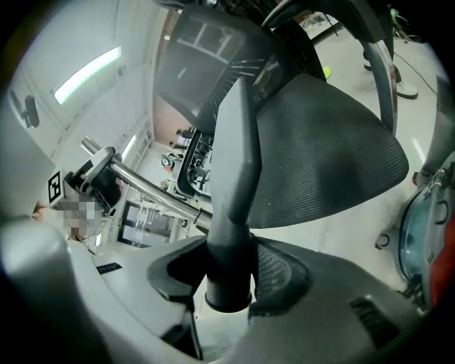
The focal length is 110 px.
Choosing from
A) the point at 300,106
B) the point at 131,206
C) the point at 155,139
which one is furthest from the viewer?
the point at 155,139

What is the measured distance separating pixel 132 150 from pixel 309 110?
5.46 metres

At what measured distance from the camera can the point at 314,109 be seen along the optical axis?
0.18m

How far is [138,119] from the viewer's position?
3.00 m

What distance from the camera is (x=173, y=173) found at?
7.916 feet

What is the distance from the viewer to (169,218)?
191.60 inches

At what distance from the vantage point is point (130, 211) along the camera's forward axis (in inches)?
157.15

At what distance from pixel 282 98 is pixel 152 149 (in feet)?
20.81

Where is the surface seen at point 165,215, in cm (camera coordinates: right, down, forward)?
(-319.5, 152.1, 481.2)

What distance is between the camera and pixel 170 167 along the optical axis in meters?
2.31

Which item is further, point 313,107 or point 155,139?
point 155,139

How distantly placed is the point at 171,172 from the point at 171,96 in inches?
92.03

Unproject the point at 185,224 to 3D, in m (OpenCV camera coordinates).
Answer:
(-1.391, 1.209, 3.092)

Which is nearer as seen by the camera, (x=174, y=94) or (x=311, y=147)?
(x=311, y=147)

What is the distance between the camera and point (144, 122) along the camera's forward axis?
3207 millimetres

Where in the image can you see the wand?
(146, 188)

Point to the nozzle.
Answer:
[234,179]

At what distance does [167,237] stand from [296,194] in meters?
6.08

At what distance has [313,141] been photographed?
0.586 ft
